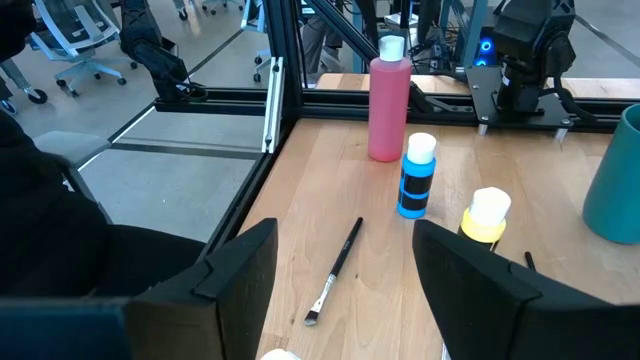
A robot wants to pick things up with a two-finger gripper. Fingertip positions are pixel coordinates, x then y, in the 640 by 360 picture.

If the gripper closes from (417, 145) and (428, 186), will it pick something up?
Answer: Yes

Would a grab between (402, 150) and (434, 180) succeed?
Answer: Yes

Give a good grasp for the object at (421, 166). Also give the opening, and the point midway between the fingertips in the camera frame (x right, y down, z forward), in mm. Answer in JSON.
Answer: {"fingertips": [[391, 166], [446, 163]], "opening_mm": 58, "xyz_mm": [106, -13, 344]}

